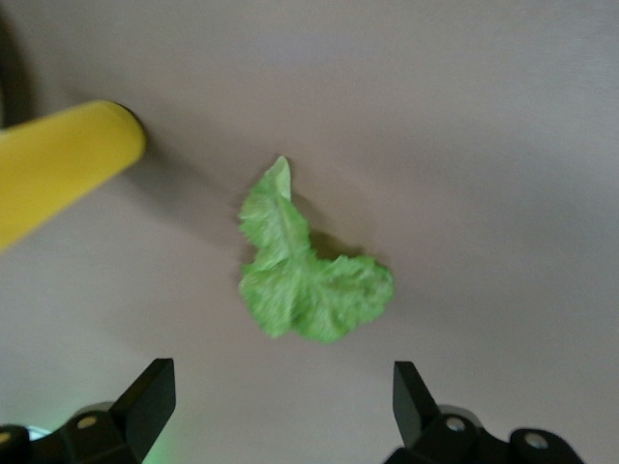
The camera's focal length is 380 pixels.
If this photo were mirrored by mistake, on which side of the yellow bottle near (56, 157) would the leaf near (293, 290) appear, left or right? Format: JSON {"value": "left"}
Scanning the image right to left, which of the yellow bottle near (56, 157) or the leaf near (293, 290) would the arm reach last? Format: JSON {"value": "the yellow bottle"}
